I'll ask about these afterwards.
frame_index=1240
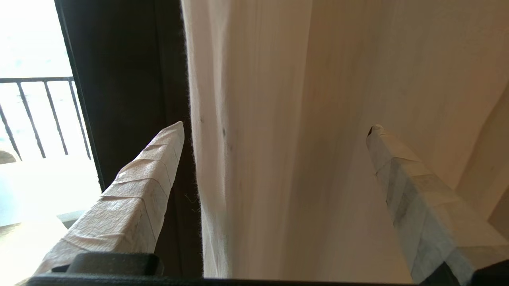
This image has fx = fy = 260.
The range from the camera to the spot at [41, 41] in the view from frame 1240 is five feet.
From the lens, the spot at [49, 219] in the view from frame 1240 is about five feet away.
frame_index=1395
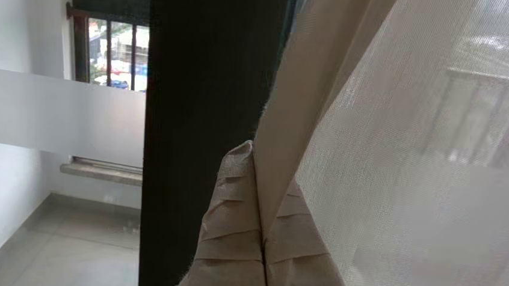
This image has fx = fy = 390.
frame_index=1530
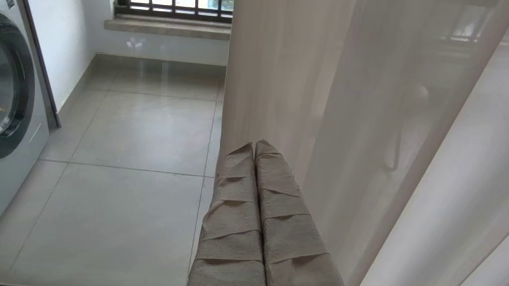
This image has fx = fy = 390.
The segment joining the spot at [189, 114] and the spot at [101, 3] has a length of two feet.
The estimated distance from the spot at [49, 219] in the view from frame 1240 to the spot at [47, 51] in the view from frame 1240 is three feet.
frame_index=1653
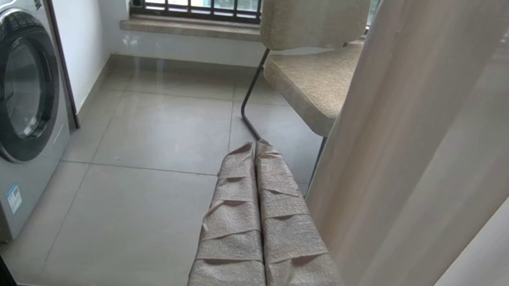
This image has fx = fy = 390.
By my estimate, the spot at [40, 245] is four feet from the camera.
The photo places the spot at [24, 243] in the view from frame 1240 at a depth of four feet.
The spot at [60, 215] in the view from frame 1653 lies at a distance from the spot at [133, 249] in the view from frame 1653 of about one foot.
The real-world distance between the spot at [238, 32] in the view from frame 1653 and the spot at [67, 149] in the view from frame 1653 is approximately three feet.
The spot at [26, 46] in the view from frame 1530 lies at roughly four feet from the camera.
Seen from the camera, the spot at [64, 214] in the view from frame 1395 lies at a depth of six feet.
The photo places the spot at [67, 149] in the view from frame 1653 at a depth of five feet.
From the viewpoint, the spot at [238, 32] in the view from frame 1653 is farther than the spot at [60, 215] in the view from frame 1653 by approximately two feet.
